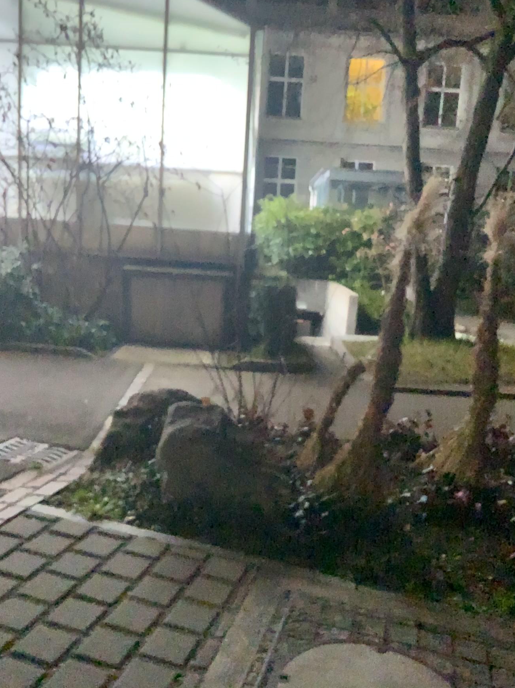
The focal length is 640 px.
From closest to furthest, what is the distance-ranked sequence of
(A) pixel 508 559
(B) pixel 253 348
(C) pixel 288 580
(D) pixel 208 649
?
1. (D) pixel 208 649
2. (C) pixel 288 580
3. (A) pixel 508 559
4. (B) pixel 253 348

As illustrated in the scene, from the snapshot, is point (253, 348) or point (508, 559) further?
point (253, 348)

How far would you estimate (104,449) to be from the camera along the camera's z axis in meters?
4.10

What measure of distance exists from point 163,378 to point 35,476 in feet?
3.98

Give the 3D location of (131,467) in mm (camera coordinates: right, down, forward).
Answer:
(-756, 740, 3820)

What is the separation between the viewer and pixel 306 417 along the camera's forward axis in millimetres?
4129

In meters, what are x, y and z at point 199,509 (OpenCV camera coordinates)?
(-0.30, 0.85, 3.29)

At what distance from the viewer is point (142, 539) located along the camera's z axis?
3.02 metres

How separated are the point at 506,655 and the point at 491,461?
6.33ft

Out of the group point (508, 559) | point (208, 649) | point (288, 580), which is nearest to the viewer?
point (208, 649)

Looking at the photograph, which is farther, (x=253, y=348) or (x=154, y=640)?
(x=253, y=348)

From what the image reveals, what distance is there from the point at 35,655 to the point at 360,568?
1468mm

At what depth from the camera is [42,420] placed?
4.63 m

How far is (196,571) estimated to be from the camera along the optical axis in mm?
2799

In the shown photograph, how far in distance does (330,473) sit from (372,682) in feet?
4.25

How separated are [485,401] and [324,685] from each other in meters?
2.15

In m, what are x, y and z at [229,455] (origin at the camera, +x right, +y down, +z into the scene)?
(-0.15, 0.59, 3.39)

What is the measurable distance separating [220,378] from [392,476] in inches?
52.0

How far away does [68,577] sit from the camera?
8.68 ft

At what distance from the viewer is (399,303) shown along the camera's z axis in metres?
3.20

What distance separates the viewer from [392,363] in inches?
129

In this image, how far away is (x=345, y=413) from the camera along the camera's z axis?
401cm
